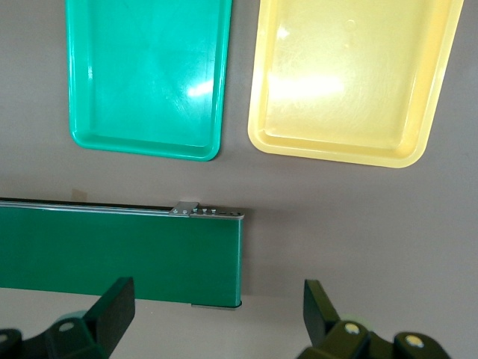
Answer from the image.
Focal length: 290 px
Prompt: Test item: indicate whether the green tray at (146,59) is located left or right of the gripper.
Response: Left

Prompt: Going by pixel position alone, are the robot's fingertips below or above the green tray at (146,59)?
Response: Below

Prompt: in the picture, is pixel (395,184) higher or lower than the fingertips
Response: Higher

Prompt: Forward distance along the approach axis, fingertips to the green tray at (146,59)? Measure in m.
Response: Around 0.326 meters

